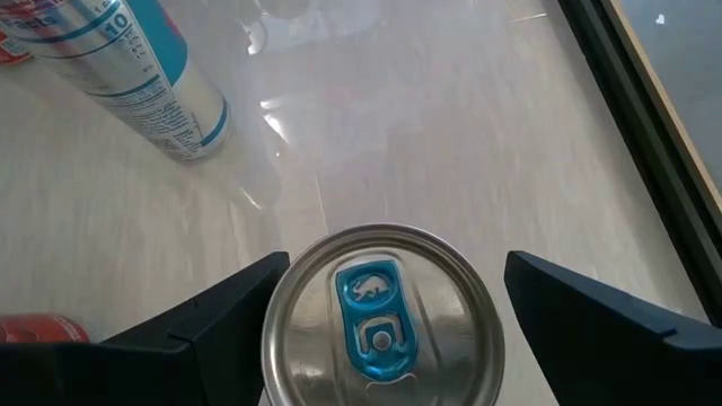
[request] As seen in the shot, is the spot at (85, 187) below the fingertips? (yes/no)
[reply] No.
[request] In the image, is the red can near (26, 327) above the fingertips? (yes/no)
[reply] No.
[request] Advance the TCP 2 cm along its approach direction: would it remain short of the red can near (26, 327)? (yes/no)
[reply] Yes.
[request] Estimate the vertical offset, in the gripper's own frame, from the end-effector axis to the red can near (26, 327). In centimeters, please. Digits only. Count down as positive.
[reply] 6.0
